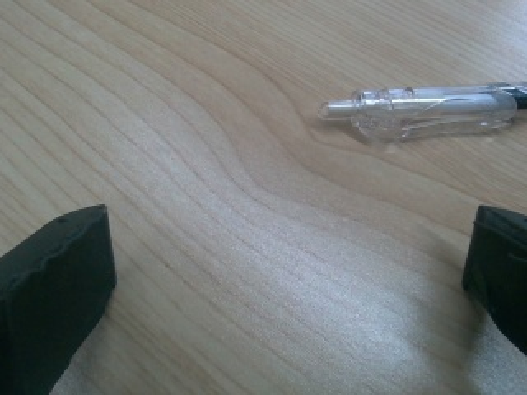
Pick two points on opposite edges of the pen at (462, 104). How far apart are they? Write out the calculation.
True size ≈ 1.5 cm
Edges: (462, 86), (464, 132)
Apparent size = sqrt((464 - 462)^2 + (132 - 86)^2) = 46 px
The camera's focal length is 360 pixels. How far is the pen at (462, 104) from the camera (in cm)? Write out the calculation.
Depth = focal length * true size / apparent size = 360 * 1.5 / 46 = 11.7 cm
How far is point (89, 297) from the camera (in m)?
0.075
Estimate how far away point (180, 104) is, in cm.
12.2
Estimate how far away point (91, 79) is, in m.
0.127
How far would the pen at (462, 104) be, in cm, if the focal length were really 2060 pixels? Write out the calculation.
Depth = focal length * true size / apparent size = 2060 * 1.5 / 46 = 67.2 cm
